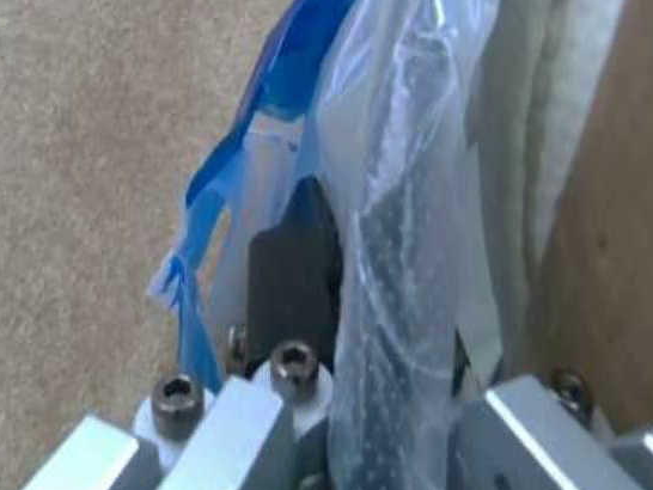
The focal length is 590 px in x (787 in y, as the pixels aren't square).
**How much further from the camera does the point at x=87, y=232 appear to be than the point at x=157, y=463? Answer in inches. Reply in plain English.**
Around 11.3 in, I think.

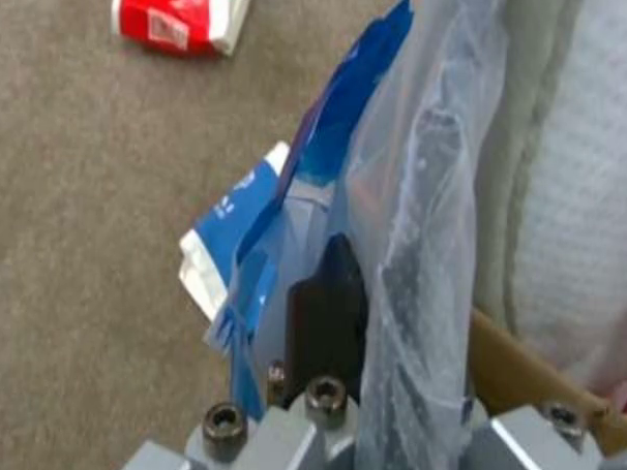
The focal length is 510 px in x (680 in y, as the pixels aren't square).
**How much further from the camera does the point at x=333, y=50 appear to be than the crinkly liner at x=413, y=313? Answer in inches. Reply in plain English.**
Around 17.2 in, I think.

